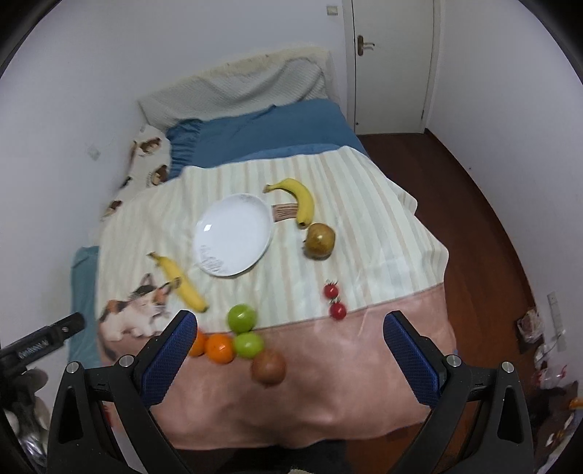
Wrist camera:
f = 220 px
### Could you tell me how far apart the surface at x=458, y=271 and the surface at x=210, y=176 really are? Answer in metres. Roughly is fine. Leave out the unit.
1.57

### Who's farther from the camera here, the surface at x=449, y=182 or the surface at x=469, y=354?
surface at x=449, y=182

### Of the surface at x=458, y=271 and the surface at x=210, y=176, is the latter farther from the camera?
no

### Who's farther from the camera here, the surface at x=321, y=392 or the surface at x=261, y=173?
surface at x=261, y=173

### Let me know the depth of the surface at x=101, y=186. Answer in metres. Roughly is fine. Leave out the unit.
0.96

